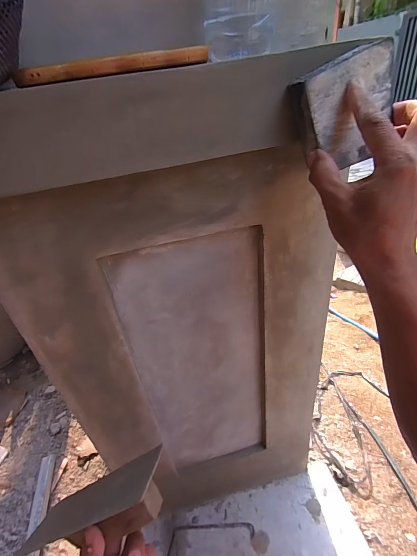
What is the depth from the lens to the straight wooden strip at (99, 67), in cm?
23.5
